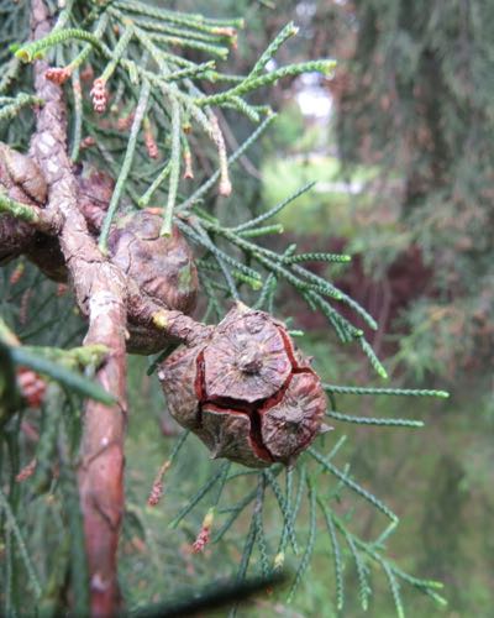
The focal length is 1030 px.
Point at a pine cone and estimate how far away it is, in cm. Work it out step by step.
Location: (246, 391)
Opposite edges: (180, 347), (314, 436)
Apparent size = √((314 − 180)² + (436 − 347)²) = 161 px
Actual size ≈ 2.3 cm
Distance from the camera = focal length × actual size / apparent size = 1030 × 2.3 / 161 = 14.7 cm
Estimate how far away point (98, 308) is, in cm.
13.8
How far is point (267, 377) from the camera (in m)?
0.147
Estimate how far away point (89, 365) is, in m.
0.126
